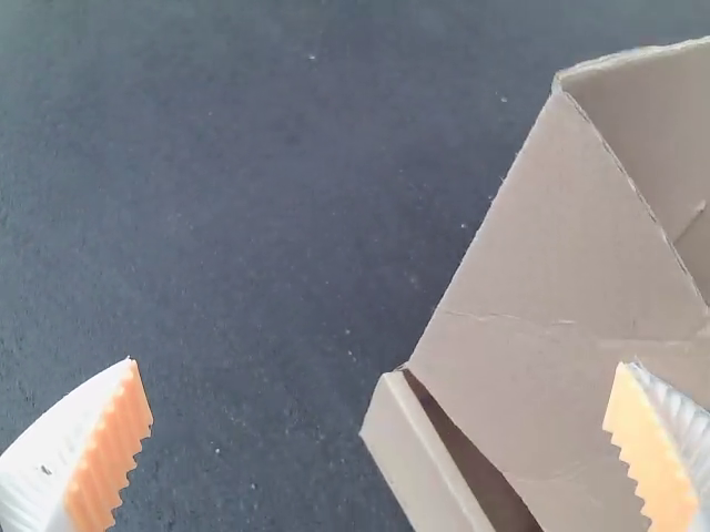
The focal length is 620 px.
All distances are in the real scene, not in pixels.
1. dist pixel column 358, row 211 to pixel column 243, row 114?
About 8.8 centimeters.
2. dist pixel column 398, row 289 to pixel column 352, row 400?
About 5.9 centimeters.
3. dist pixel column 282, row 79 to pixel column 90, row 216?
About 13.7 centimeters.
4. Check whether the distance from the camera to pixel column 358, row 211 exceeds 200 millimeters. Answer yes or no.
Yes.
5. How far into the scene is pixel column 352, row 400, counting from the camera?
About 26.9 centimeters.
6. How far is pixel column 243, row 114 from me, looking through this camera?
About 32.4 centimeters.
